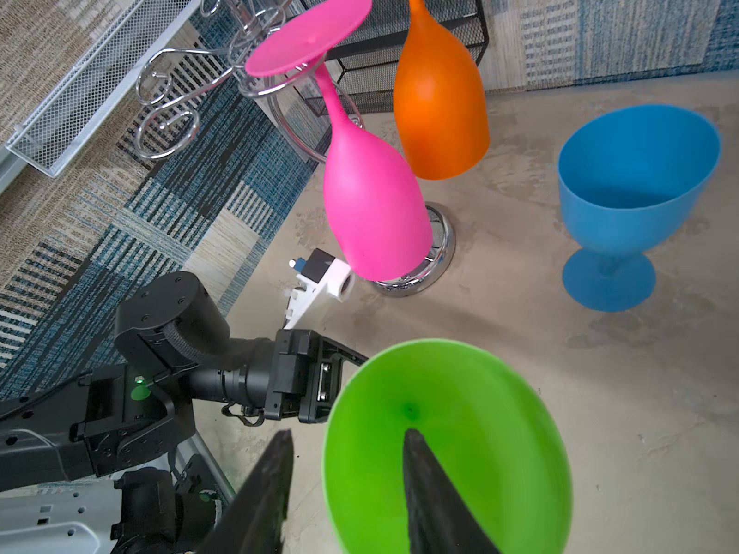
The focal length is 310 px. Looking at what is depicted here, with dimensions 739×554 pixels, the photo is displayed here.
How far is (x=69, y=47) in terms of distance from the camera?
427mm

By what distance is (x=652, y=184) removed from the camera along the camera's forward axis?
10.41 inches

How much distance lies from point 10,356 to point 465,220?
743mm

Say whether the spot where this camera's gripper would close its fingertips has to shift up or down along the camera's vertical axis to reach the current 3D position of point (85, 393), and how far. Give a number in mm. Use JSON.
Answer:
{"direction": "down", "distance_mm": 41}

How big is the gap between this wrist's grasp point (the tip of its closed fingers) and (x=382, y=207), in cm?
16.0

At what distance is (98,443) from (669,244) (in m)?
0.539

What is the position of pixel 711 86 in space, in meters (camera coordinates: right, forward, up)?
(0.388, 0.385, 0.205)

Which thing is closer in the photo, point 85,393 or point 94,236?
point 85,393

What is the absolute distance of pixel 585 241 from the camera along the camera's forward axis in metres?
0.265

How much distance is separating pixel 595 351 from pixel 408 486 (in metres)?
0.315

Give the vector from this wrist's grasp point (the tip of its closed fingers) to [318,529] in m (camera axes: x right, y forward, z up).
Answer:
(-0.053, 0.274, -0.231)

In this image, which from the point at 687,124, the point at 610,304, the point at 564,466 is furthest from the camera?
the point at 610,304

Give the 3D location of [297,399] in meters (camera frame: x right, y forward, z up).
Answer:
(-0.060, 0.255, -0.094)

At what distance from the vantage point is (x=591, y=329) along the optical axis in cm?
33.4

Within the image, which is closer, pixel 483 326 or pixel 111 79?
pixel 483 326

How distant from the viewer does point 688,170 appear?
0.229 meters

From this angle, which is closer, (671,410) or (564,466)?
(564,466)

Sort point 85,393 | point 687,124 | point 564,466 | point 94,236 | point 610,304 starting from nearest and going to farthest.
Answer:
point 564,466
point 687,124
point 85,393
point 610,304
point 94,236

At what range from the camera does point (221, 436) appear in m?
0.500

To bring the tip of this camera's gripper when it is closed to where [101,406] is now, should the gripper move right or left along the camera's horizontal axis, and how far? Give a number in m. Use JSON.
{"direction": "left", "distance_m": 0.210}

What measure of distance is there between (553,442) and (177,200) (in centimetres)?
67.5

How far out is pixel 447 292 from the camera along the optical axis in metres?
0.426

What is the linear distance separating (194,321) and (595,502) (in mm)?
357

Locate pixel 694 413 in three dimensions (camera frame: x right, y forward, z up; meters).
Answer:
(0.263, 0.276, -0.104)

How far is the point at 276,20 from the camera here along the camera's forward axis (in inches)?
9.22

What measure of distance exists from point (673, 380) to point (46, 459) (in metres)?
0.502

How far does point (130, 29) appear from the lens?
451 millimetres
